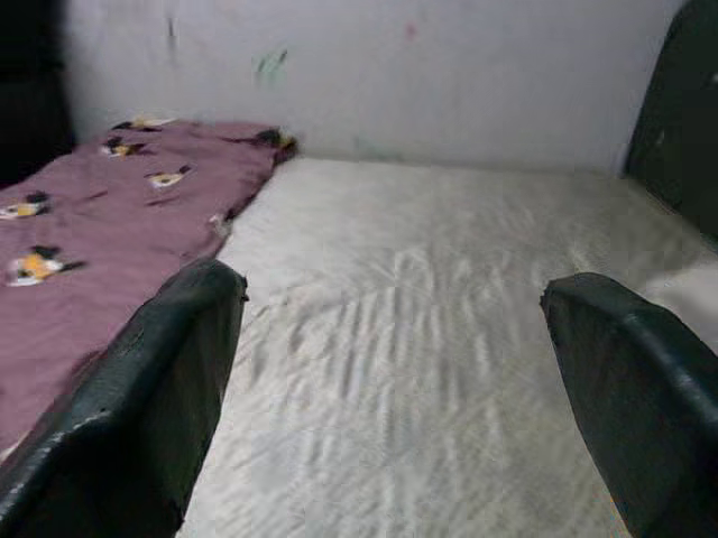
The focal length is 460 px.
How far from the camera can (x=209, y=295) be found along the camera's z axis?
80 millimetres

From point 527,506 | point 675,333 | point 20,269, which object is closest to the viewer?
point 675,333

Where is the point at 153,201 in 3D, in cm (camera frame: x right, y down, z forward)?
(-49.6, -15.4, 111.3)

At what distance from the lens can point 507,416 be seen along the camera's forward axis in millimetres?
610

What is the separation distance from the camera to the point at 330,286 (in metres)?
0.866

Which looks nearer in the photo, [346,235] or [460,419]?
[460,419]

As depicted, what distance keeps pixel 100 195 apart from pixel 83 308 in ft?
1.628

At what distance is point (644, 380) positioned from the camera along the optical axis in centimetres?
6.9

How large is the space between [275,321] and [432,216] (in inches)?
21.40

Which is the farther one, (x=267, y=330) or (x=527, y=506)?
(x=267, y=330)

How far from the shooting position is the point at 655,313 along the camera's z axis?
0.075 m

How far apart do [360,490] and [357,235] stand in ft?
2.050

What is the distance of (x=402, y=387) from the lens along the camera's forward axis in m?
0.648

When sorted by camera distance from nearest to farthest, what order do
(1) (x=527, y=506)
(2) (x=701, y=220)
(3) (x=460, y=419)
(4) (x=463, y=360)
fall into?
(1) (x=527, y=506) → (3) (x=460, y=419) → (4) (x=463, y=360) → (2) (x=701, y=220)

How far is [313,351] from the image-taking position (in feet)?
2.325

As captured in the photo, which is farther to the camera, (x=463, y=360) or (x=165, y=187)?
(x=165, y=187)

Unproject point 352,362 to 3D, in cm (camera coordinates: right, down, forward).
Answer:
(-0.8, 14.6, 68.9)

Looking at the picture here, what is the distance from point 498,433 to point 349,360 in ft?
0.758

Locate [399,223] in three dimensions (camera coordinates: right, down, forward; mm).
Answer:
(100, -99, 1112)

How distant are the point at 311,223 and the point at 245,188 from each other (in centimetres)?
23.6

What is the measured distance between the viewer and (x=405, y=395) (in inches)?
25.03

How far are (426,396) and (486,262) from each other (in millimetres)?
414

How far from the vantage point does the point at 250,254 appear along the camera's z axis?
37.77 inches
